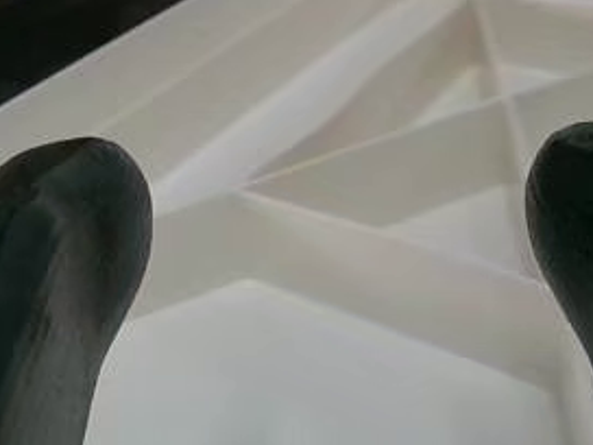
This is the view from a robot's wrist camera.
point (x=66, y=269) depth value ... 7 centimetres
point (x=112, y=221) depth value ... 9 centimetres
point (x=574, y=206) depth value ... 9 centimetres
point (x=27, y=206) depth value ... 8 centimetres
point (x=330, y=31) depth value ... 41 centimetres
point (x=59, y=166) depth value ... 9 centimetres
